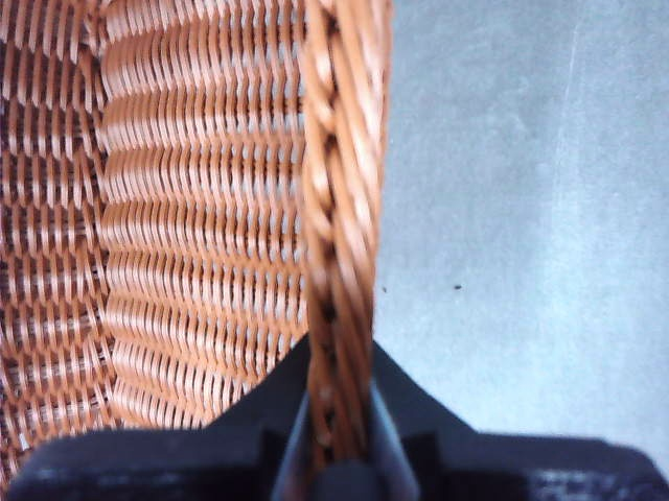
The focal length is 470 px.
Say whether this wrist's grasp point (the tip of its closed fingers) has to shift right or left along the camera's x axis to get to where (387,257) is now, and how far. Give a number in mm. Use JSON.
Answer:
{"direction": "right", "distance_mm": 34}

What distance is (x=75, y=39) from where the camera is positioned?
0.23 meters

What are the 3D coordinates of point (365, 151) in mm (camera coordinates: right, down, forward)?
(4, -18, 88)

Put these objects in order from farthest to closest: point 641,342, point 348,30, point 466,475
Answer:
point 641,342 > point 348,30 > point 466,475

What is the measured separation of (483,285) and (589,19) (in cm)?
20.0

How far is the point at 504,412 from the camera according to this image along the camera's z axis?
0.34 meters

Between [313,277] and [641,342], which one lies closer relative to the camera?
[313,277]

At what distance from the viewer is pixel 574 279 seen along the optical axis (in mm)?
329

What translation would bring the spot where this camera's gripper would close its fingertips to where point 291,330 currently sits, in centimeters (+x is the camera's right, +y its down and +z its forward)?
(-1.9, 0.5, 4.2)

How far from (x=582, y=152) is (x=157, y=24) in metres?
0.28

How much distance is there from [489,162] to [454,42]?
0.305ft

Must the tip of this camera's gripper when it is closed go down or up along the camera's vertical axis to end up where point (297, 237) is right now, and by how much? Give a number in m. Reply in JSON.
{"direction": "up", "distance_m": 0.030}

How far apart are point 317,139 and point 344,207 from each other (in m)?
0.01

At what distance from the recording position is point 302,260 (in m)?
0.17

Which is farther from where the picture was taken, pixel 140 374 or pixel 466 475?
pixel 140 374

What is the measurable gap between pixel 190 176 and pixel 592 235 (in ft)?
0.88

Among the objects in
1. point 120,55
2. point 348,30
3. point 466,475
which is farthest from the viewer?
point 120,55

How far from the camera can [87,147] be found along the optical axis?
0.790 feet

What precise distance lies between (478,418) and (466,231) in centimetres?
13.5

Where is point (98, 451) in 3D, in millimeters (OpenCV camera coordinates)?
(-28, 23, 54)

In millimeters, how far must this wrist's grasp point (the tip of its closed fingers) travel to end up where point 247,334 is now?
68

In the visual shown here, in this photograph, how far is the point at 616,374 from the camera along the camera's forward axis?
1.059 feet

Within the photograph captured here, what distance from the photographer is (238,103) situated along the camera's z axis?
187 millimetres

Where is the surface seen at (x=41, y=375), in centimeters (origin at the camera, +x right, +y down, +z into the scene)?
(-14.9, 6.3, 23.4)

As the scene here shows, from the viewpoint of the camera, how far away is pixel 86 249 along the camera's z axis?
0.24 m

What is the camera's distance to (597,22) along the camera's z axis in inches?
12.96

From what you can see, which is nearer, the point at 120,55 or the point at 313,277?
the point at 313,277
